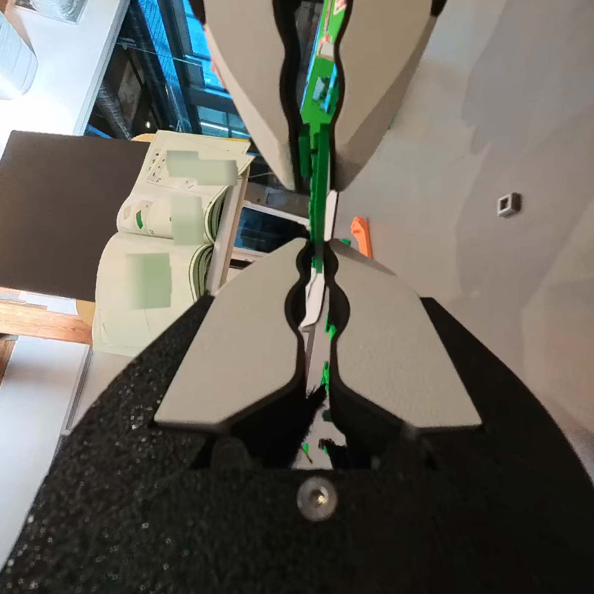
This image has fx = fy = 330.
Now find how far the green assembly at (318, 195) is from the point at (36, 258). (in cm) Roughly is fine. Tell me briefly. Best guess: 64cm.
Checking: how far is the point at (358, 47) from my camera right now? (in cm) Roughly is fine. Answer in a sentence. That's 9cm.
Tell me how far into the scene the point at (36, 258) sits, measured from the camera. (in cm) Roughly is fine. Answer in a sentence. I'd estimate 57cm.
Is the green assembly at (318, 195) further back in the scene than the point at (293, 392)? Reply YES or NO. YES.
Depth check: is the point at (45, 346) in front of the point at (462, 401) from the camera's point of view? Reply YES or NO. NO.
The point at (85, 234) or the point at (481, 568): which one is nearer the camera? Answer in a sentence. The point at (481, 568) is nearer the lens.
